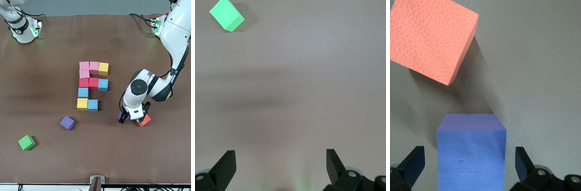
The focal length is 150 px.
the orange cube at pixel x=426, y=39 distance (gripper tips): 12.0 centimeters
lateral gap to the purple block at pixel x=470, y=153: 0.3 centimeters to the right
